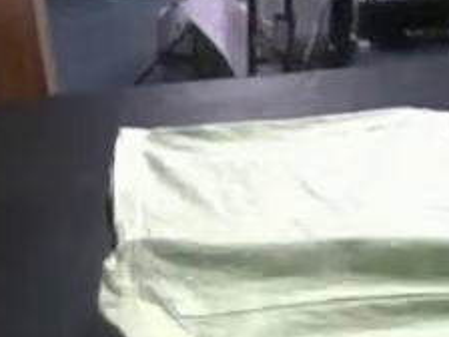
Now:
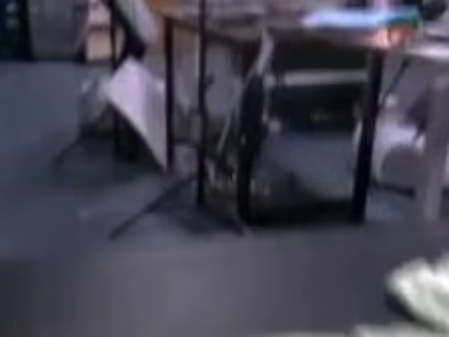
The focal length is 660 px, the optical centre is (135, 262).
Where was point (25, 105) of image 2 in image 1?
[102, 34]
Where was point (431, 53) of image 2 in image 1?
out of view
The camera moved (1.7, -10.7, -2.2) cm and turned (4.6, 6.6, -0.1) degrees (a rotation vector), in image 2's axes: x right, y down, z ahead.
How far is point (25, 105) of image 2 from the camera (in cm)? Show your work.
Match in image 1: (102, 34)
Lens distortion: small
Without the rotation = (102, 34) rotated by (-4.6, -6.6, 0.1) degrees = (27, 89)
Disparity in y = 89 - 105 = -16 px
Pixels from centre = 89 - 262 = -173 px
Depth = (focal length × move down - pixels from centre × move ahead) / disparity = (660 × (-10.7) - (-173) × (-2.2)) / (-16) = (-7062 - 380.6) / (-16) = -7442.6 / (-16) = 465.2 cm
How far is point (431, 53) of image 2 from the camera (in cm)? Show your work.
Match in image 1: out of view, so can't triangulate
Estimated depth ≈ 156.9 cm
